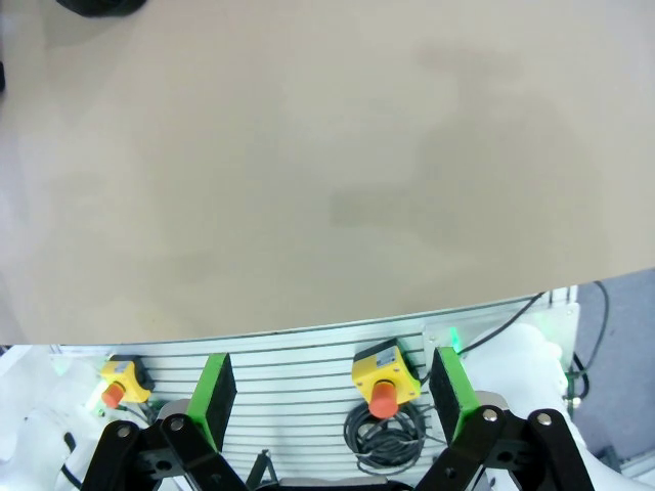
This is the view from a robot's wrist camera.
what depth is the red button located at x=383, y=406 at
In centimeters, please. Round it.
About 45 centimetres
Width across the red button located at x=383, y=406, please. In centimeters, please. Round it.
About 3 centimetres
